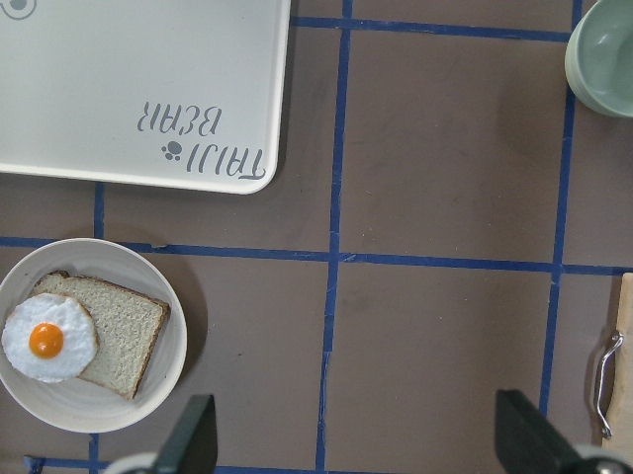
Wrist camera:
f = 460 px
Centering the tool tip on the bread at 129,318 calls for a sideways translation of 204 millimeters to the left.
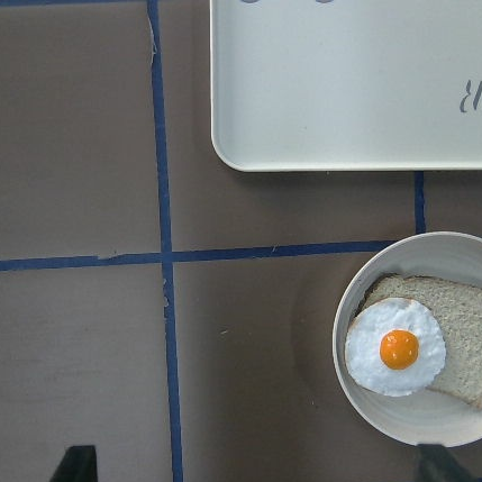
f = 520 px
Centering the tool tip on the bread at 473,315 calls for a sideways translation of 230 millimeters to the right.
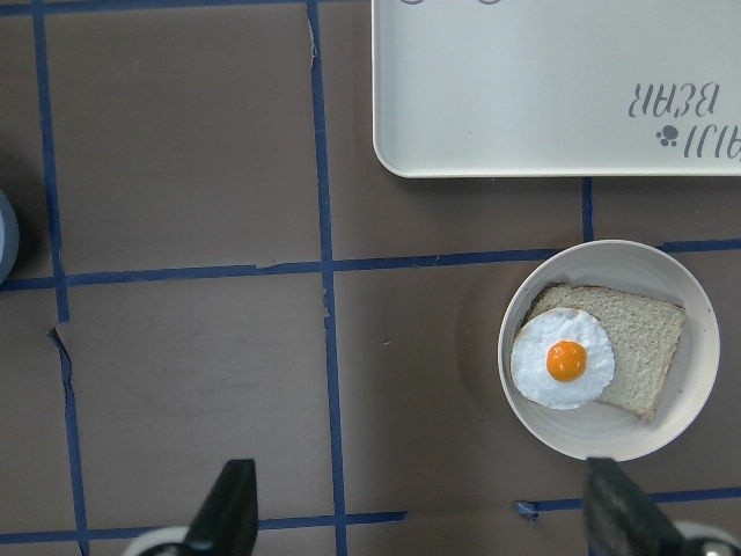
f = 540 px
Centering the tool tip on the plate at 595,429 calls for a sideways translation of 193 millimeters to the right.
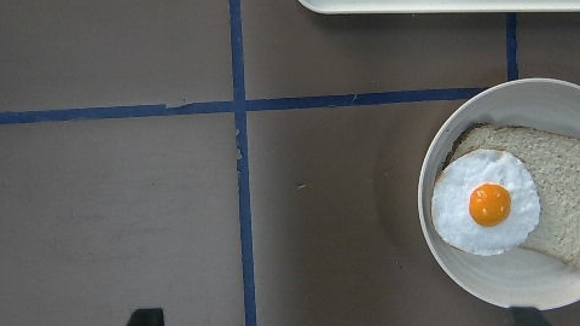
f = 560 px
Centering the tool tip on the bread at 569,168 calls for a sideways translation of 230 millimeters to the right.
